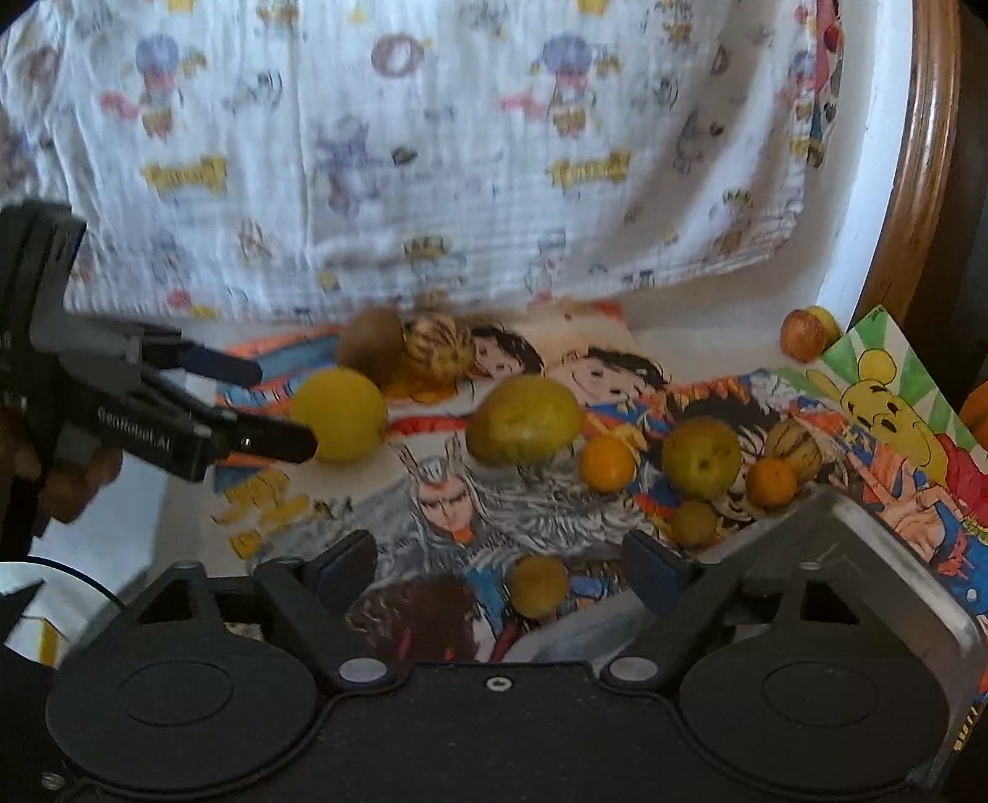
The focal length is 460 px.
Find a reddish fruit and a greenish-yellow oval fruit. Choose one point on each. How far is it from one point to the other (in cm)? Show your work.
Reddish fruit: pixel (806, 333), depth ≈ 45.5 cm
Greenish-yellow oval fruit: pixel (525, 420), depth ≈ 26.0 cm
Offset across the image ≈ 36.8 cm
Depth offset = 45.5 − 26.0 = 19.5 cm
Total distance = √(offset across the image² + depth offset²) = √(36.8² + 19.5²) = 41.6 cm
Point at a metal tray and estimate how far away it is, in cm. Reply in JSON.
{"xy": [865, 556], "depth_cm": 24.0}
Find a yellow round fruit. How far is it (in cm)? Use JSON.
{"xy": [338, 414], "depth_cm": 24.7}
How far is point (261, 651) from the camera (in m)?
0.055
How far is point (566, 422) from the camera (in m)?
0.268
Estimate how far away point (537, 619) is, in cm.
19.6
